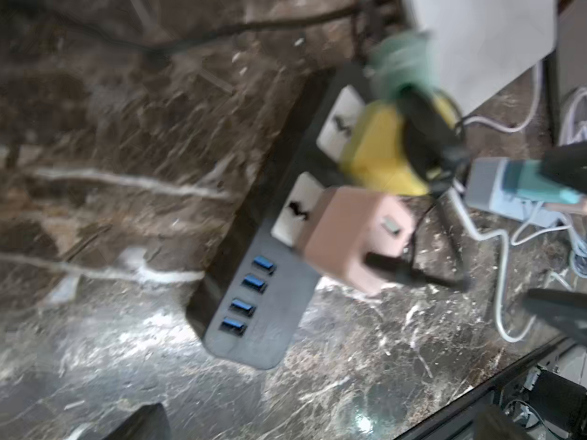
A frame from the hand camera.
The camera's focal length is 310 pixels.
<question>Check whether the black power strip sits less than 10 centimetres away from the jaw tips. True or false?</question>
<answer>True.</answer>
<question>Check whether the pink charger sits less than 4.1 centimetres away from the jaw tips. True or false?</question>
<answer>False.</answer>
